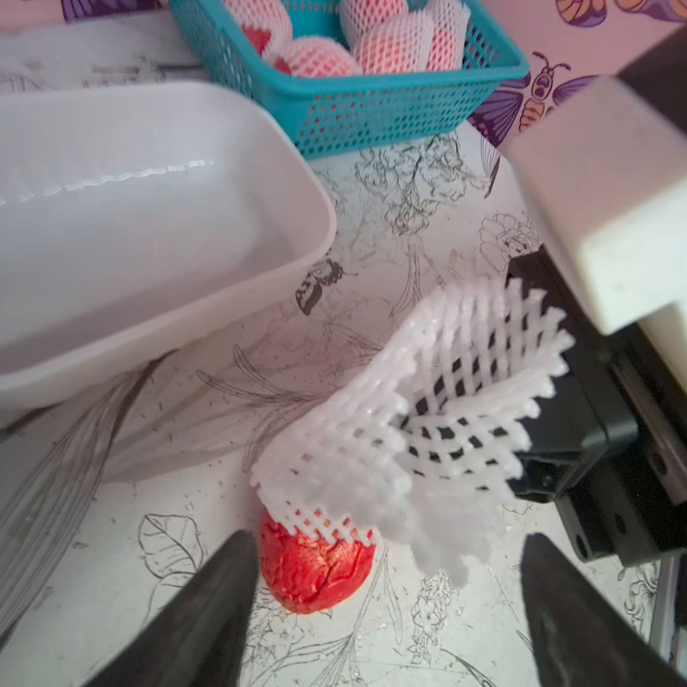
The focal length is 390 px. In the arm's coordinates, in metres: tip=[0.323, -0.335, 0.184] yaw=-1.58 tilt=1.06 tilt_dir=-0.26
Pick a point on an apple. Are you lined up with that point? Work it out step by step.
Apple: at (316, 569)
Going straight down, the gripper lands at: (297, 568)
Error right in the picture: about 0.009 m
Error up in the picture: about 0.000 m
Picture right, in the arm's axes = (cos(yaw), sin(yaw)) = (cos(-1.58), sin(-1.58)) = (-0.009, -1.000)
Picture up, in the arm's axes = (-sin(yaw), cos(yaw)) = (1.000, -0.009)
Move = error right * picture right + error up * picture up = 0.009 * (-0.009, -1.000) + 0.000 * (1.000, -0.009) = (0.000, -0.009) m
New position = tip + move = (0.323, -0.335) + (0.000, -0.009) = (0.323, -0.344) m
Distance to move = sqrt(0.000^2 + (-0.009)^2) = 0.009 m
Lined up (within 0.02 m)? 0.009 < 0.02, so yes
